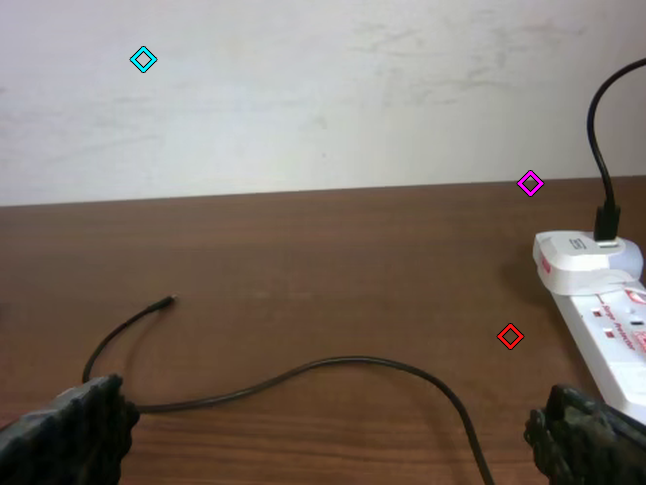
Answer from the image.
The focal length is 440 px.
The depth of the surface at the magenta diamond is 57.7 centimetres.
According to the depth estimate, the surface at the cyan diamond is 57.3 centimetres from the camera.
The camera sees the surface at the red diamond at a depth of 33.8 centimetres.
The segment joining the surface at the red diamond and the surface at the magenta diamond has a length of 31.3 centimetres.
